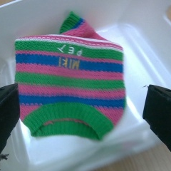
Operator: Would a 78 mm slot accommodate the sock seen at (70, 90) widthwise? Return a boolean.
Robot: False
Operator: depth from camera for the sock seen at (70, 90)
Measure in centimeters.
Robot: Its depth is about 22.6 cm.
